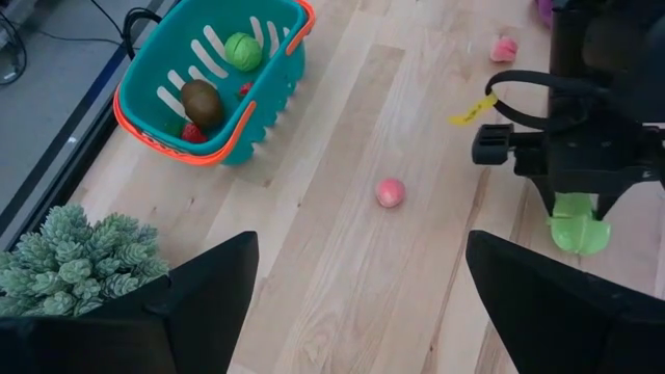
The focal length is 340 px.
Question: Width of the green ball at [242, 49] greater than 4 centimeters?
Answer: yes

